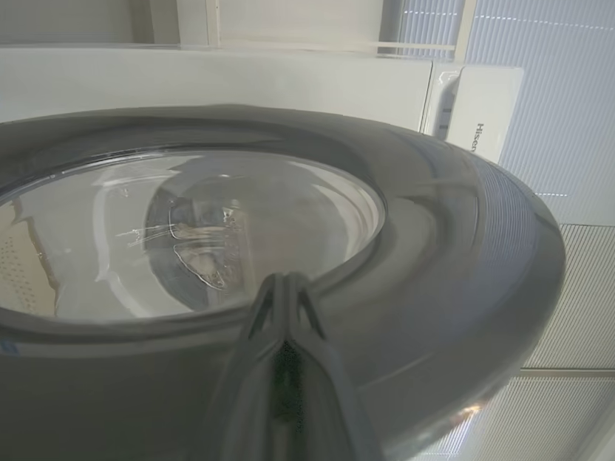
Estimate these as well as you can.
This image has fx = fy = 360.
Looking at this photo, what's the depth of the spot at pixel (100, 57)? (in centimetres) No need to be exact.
Its depth is about 42 centimetres.

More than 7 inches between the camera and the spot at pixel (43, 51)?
Yep.

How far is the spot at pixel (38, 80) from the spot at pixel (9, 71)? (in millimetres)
roughly 42 millimetres

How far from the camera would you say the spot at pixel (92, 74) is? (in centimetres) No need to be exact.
It's about 43 centimetres away.

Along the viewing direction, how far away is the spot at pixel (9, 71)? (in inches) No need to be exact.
The depth is 17 inches.

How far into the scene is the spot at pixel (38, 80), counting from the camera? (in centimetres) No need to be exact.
About 44 centimetres from the camera.

